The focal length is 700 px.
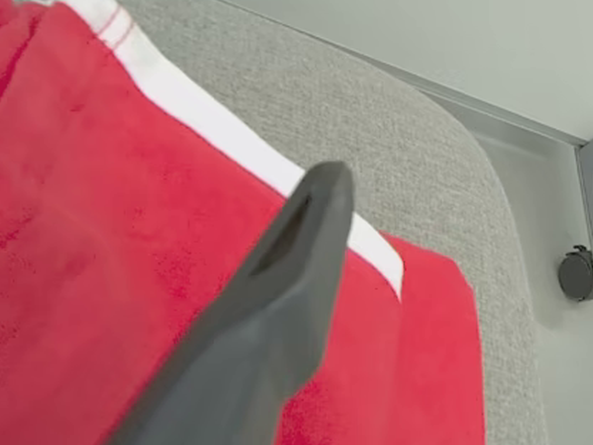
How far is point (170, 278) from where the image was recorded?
19.8cm

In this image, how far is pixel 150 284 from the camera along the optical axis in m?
0.195

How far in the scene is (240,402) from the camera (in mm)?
79

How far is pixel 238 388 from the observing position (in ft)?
0.261

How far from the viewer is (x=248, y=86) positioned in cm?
27.1

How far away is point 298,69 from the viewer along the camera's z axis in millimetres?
286

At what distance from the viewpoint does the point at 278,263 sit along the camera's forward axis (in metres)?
0.094
